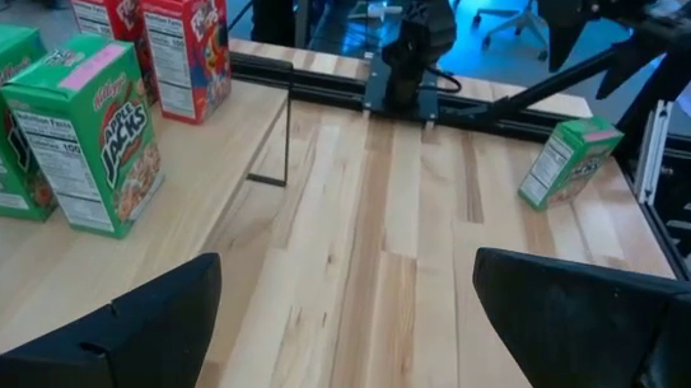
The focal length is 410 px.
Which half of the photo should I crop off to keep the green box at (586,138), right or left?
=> left
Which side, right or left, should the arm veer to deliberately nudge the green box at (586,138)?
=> right
